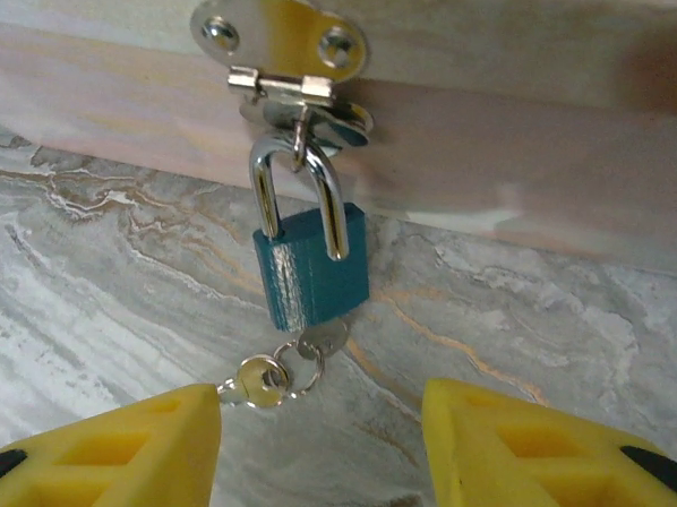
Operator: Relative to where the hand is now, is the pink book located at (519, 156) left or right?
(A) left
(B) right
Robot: (B) right
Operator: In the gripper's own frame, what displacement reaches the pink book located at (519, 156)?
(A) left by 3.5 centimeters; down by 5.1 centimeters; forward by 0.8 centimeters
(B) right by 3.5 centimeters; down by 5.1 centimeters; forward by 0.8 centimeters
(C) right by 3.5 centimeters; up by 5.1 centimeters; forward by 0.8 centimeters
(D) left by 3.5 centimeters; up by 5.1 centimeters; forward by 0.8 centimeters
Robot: (C) right by 3.5 centimeters; up by 5.1 centimeters; forward by 0.8 centimeters
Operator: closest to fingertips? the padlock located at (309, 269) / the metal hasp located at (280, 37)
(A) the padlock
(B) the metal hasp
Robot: (A) the padlock
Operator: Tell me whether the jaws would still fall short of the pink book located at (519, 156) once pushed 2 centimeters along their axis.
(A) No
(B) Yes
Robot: (A) No
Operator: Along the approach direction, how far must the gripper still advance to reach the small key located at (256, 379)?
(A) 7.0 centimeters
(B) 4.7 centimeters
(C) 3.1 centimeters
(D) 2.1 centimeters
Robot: (D) 2.1 centimeters
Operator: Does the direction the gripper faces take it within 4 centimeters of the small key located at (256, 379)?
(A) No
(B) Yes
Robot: (B) Yes
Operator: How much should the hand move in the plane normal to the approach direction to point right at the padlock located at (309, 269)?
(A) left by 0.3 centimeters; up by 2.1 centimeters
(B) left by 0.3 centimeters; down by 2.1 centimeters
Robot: (A) left by 0.3 centimeters; up by 2.1 centimeters
